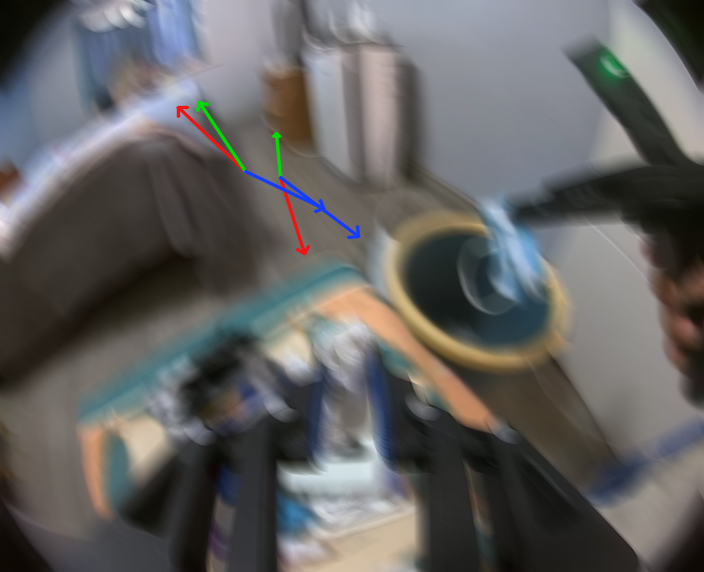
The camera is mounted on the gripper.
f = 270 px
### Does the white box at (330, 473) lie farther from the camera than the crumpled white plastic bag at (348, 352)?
yes

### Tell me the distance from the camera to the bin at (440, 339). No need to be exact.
around 26 cm

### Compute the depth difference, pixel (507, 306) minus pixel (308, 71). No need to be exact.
around -44 cm

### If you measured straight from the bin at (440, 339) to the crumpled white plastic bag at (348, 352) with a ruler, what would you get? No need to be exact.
around 18 cm

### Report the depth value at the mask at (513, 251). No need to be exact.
around 18 cm

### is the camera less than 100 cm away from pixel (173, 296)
yes

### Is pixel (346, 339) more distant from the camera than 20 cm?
no

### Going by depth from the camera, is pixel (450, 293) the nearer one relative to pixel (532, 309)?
no

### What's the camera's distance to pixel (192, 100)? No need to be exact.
around 79 cm

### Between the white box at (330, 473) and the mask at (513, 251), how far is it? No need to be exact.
around 23 cm

